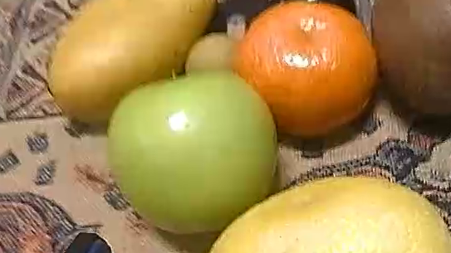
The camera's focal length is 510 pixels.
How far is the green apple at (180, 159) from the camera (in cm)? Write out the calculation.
Real size ≈ 4.7 cm
Endpoints: (113, 178), (276, 133)
Apparent size = √((276 − 113)² + (178 − 133)²) = 169 px
Distance = focal length × real size / apparent size = 510 × 4.7 / 169 = 14.2 cm
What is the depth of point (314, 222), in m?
0.103
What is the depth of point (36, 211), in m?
0.161
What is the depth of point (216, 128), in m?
0.133
